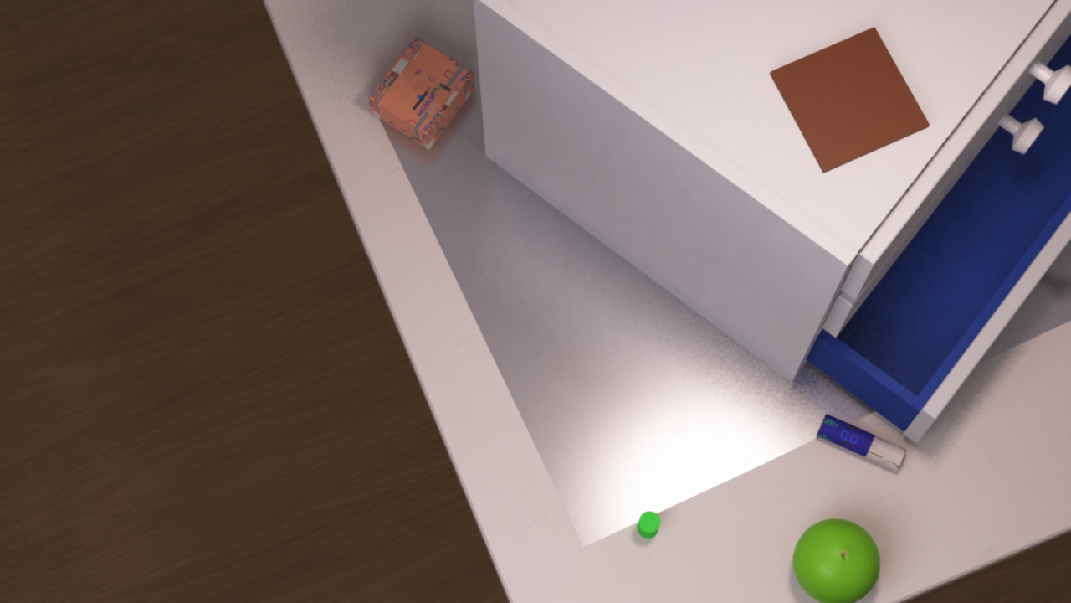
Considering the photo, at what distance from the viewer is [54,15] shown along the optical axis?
2388 millimetres

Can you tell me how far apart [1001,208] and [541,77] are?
419 millimetres

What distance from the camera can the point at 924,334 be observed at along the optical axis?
1.445 metres

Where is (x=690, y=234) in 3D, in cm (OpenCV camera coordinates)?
(10.9, -4.7, 132.8)

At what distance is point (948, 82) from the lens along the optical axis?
1.218m

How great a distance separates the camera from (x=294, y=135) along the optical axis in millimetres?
2338

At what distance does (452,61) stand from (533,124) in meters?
0.157

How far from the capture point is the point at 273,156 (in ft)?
7.643

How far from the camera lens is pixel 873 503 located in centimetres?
142.0

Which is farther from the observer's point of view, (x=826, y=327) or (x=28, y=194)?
(x=28, y=194)

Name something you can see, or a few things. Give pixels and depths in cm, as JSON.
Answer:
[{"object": "battery", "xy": [862, 442], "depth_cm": 141.5}, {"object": "cap", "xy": [648, 524], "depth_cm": 139.1}]

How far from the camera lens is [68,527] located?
2192 millimetres

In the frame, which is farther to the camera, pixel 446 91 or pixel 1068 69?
pixel 446 91

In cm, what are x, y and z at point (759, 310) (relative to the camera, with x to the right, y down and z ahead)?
(16.1, 0.6, 136.2)

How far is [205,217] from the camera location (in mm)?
2306

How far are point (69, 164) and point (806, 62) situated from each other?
1339 millimetres

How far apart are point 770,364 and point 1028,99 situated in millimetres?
303

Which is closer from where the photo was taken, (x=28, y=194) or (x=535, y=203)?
(x=535, y=203)
